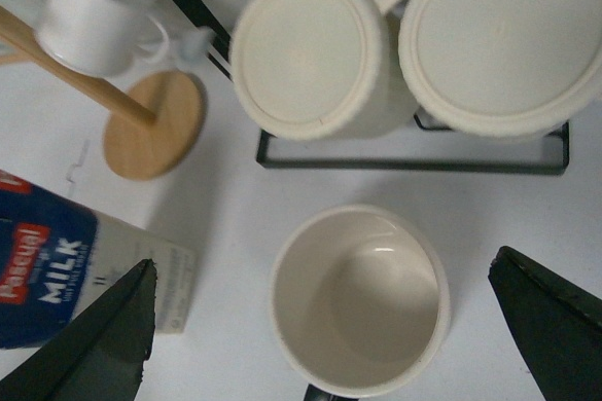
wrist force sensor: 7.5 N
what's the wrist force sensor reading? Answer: 7.5 N
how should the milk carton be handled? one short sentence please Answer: grip it gently by its sides and keep it upright so it doesn't get crushed or spill.
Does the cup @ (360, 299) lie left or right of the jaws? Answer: Right.
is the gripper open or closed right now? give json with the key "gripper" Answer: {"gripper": "open"}
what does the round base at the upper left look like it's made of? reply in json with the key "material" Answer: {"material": "wood"}
